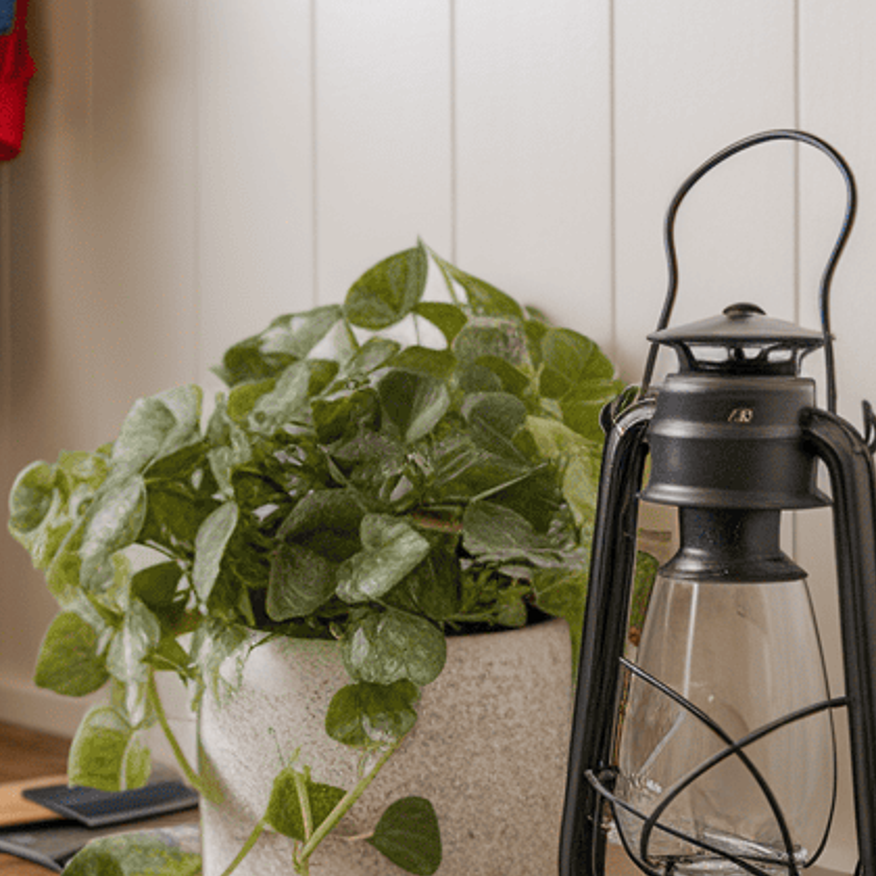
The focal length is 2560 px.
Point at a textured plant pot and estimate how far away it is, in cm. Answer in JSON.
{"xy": [439, 760], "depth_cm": 99.7}
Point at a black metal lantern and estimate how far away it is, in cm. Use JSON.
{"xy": [733, 714], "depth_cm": 91.5}
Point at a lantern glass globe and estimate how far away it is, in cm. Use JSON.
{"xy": [712, 706], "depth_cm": 91.6}
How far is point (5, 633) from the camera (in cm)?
155.8
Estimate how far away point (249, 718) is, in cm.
100.4
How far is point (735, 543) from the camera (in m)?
0.907
